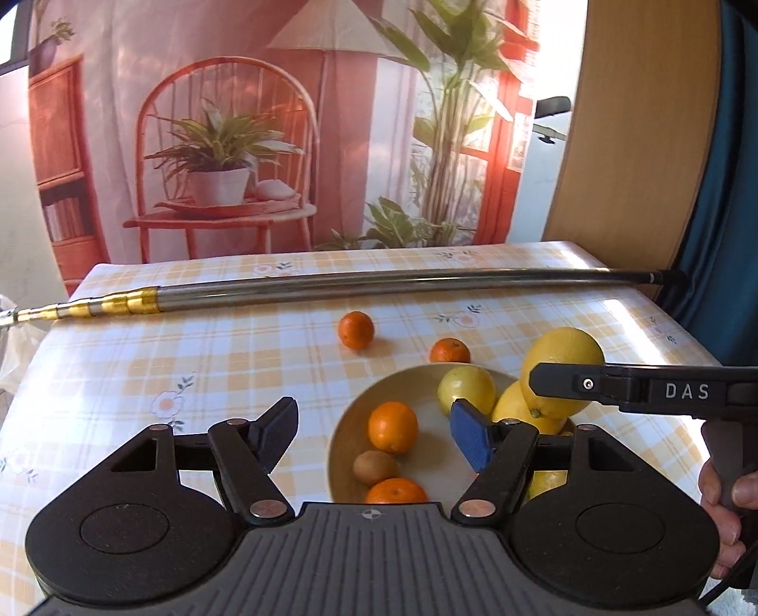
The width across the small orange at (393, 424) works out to 3.4 cm.
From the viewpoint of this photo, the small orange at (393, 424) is 22.9 cm away.
